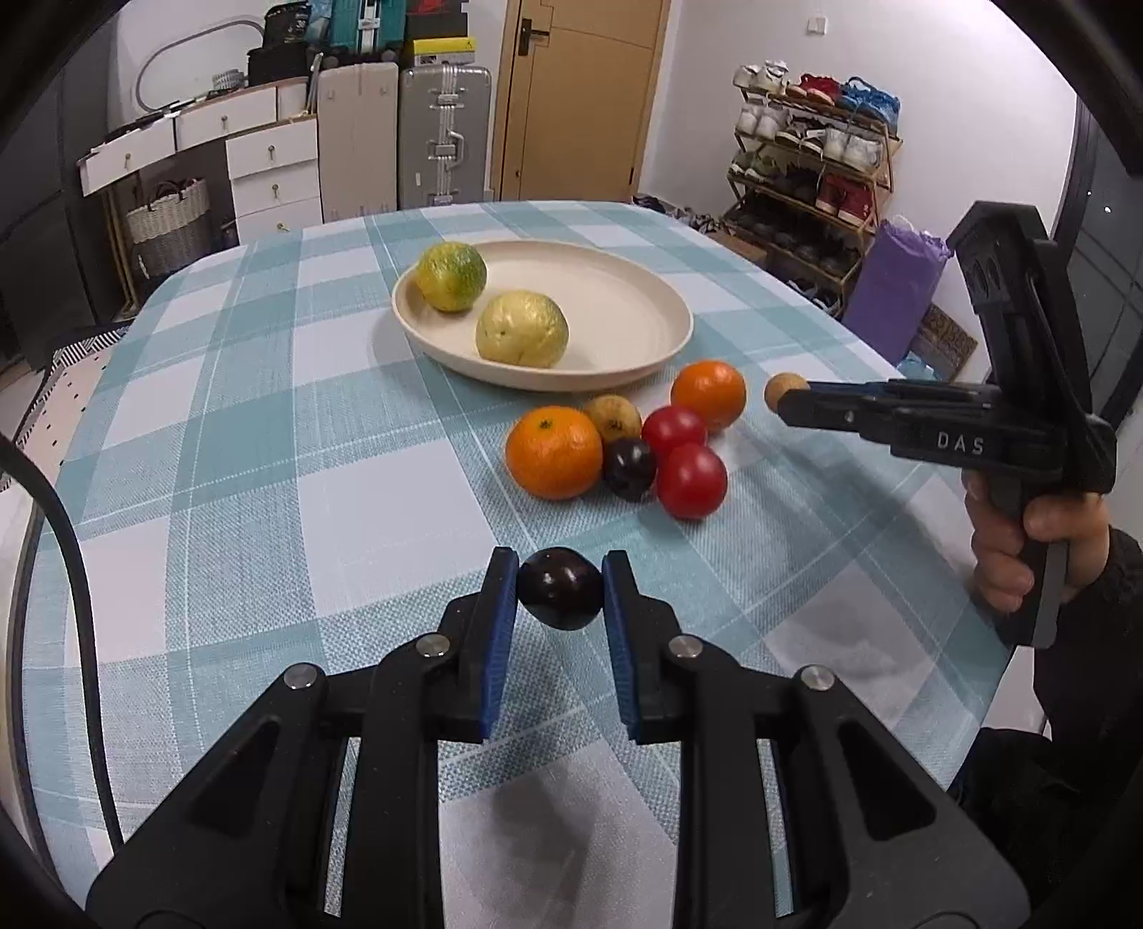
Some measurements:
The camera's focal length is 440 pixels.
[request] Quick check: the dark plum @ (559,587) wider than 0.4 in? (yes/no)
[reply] Yes
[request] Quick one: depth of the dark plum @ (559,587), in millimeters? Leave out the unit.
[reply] 111
